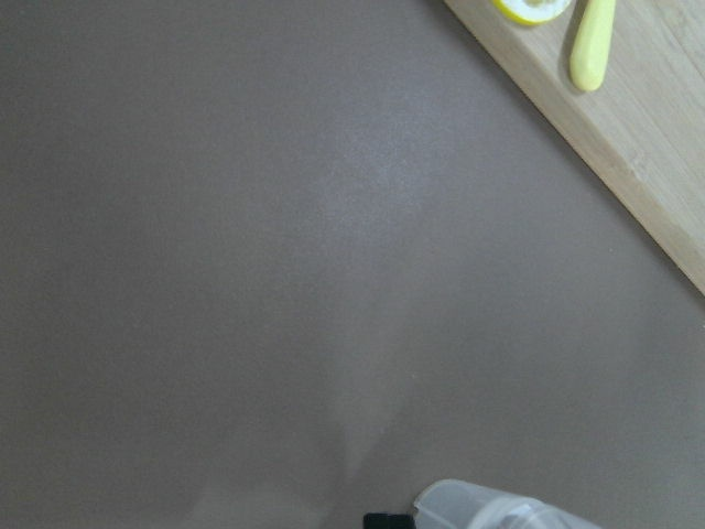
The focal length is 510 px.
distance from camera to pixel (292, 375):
17.1 centimetres
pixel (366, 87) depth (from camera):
20.0 centimetres
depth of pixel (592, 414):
25.2 centimetres
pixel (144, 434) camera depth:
14.6 centimetres
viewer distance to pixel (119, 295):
14.6 centimetres
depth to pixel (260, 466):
16.2 centimetres
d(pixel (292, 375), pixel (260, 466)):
3.0 centimetres
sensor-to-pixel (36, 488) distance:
13.1 centimetres
